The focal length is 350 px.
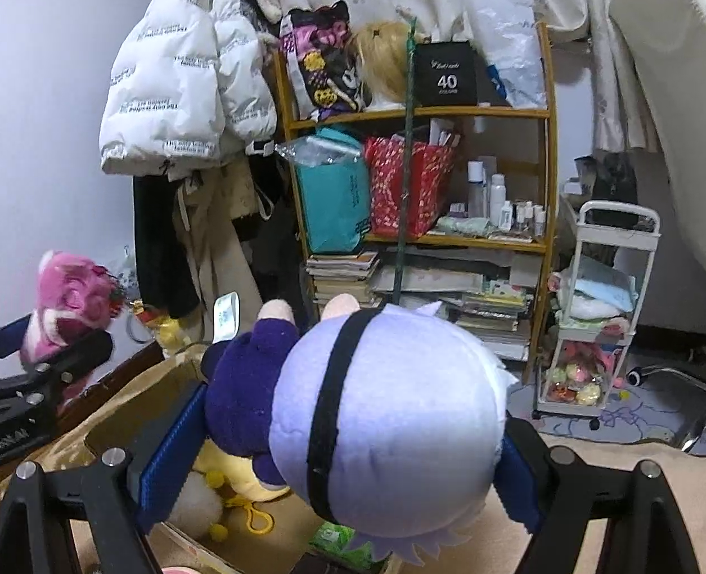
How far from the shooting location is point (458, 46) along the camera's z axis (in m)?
0.642

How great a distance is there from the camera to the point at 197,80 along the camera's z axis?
0.614 meters

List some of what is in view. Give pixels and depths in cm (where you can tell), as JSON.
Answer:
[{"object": "leaning mattress", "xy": [705, 113]}, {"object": "wooden shelf", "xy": [425, 113], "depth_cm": 73.1}, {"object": "white trolley", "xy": [598, 310], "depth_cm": 62.4}, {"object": "box", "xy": [126, 422], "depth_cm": 23.8}, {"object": "white pompom", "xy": [193, 506], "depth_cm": 21.7}]

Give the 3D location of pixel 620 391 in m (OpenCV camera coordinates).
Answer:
(0.819, 0.315, 0.791)

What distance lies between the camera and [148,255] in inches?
34.84

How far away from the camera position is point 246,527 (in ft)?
0.797

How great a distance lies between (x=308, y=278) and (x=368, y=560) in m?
0.902

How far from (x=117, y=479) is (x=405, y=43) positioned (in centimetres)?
92.3

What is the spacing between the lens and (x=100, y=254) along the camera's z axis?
0.945 meters

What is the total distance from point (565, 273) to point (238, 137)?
0.884 metres

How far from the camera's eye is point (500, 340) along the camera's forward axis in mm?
926

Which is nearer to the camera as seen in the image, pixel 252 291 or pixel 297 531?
pixel 297 531

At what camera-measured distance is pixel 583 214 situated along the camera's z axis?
1.822 feet

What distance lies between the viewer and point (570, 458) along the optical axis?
67 millimetres

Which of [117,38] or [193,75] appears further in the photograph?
[117,38]

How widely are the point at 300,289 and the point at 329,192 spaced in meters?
0.387

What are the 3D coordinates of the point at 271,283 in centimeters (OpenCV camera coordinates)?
(-27.2, -1.3, 114.9)

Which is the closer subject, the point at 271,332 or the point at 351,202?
the point at 271,332
